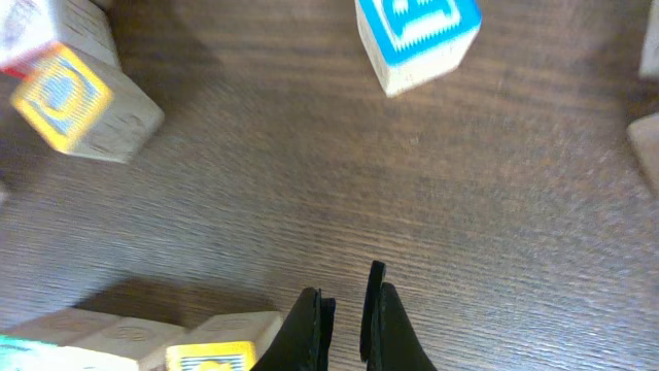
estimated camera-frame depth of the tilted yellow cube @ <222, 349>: 106 millimetres
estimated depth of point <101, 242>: 150 millimetres
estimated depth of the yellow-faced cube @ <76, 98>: 120 millimetres
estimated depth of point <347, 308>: 132 millimetres
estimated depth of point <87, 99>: 119 millimetres
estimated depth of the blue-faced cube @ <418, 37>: 102 millimetres
